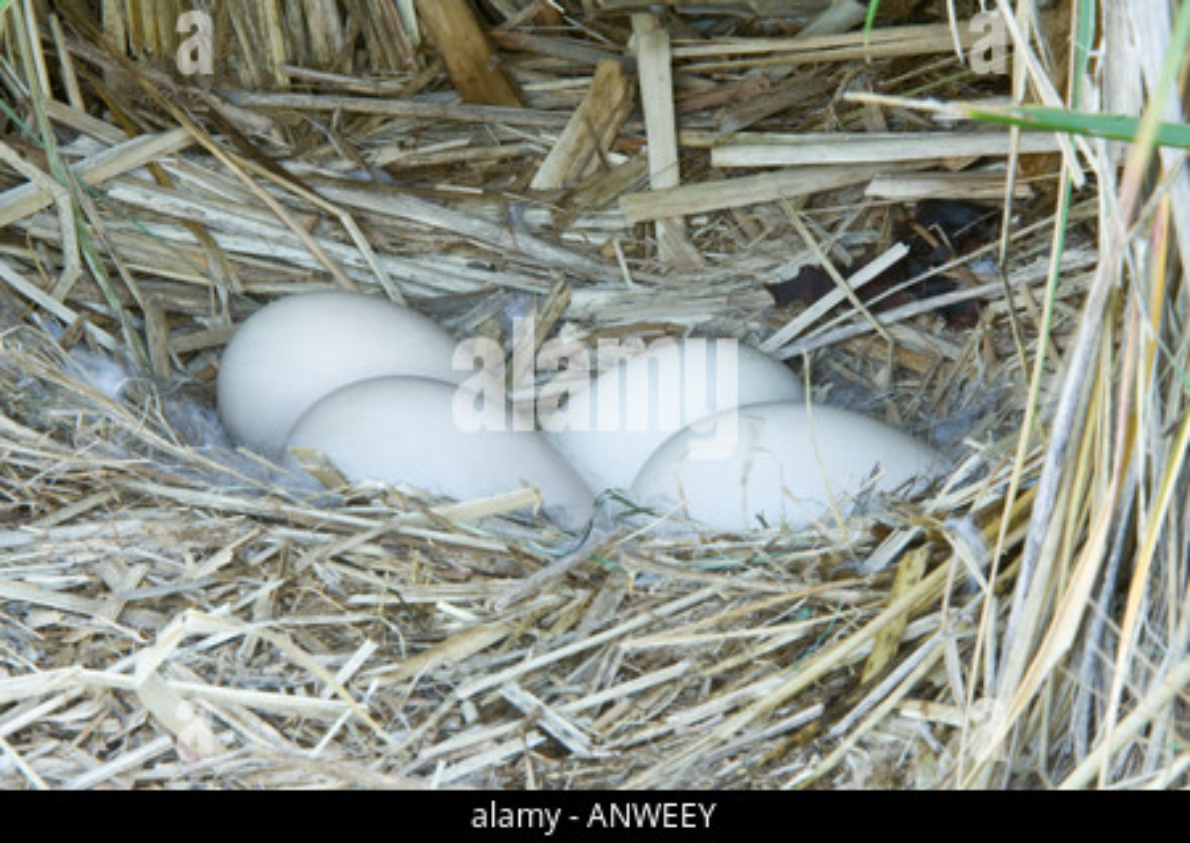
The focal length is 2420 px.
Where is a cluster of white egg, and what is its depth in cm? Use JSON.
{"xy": [577, 447], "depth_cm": 69.3}
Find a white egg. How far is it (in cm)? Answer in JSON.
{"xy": [781, 466], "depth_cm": 63.2}
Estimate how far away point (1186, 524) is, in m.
0.51
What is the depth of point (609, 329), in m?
0.76
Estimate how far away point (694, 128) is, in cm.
77.8
